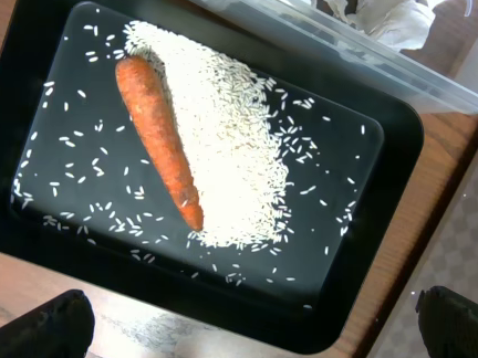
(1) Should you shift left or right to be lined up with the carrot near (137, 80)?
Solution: For the carrot near (137, 80), it's left.
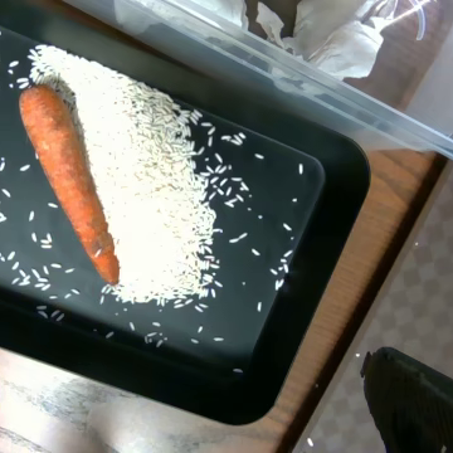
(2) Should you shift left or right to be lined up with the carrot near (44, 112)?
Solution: For the carrot near (44, 112), it's left.
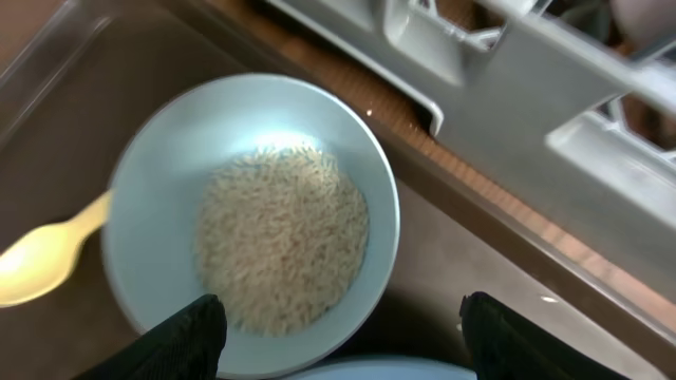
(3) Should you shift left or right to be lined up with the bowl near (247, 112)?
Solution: For the bowl near (247, 112), it's left.
